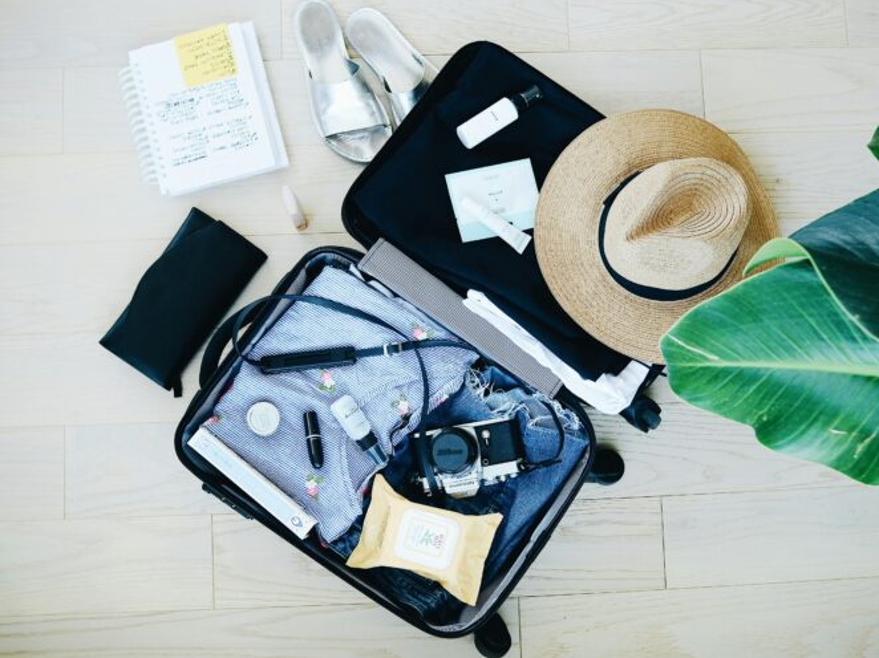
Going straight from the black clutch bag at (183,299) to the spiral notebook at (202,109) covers 1 ft.
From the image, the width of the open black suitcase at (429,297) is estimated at 2 ft.
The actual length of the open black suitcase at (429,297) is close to 3 ft.
